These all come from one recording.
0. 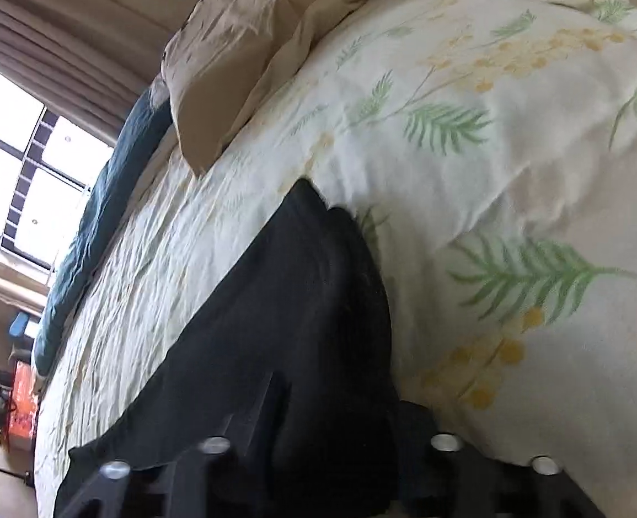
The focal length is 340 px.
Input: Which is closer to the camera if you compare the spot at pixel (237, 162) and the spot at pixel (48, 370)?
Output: the spot at pixel (237, 162)
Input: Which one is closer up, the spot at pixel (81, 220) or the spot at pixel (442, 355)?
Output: the spot at pixel (442, 355)
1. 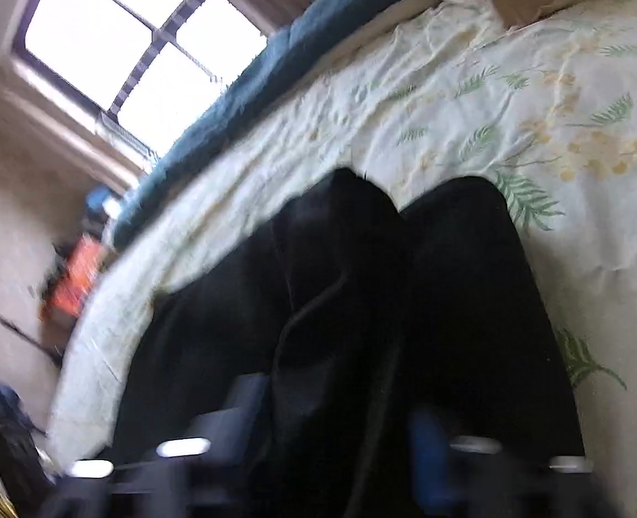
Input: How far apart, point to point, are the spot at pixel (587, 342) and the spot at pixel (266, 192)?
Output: 376 mm
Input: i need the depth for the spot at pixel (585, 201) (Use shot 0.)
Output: 83 mm
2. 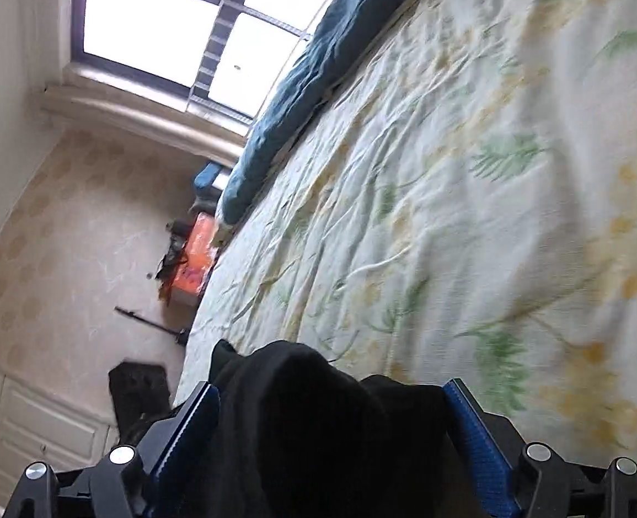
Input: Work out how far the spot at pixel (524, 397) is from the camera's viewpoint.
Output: 85 mm
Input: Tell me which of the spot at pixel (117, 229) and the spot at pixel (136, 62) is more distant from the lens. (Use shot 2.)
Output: the spot at pixel (117, 229)
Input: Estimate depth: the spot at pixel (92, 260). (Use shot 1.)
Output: 1818 mm
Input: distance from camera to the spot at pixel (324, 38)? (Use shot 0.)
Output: 340 mm
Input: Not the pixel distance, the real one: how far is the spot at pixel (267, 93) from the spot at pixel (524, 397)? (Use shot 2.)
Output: 2106 mm
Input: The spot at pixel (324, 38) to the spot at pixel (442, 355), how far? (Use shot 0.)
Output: 378 mm
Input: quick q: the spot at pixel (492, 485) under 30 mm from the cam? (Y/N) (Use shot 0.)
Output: N
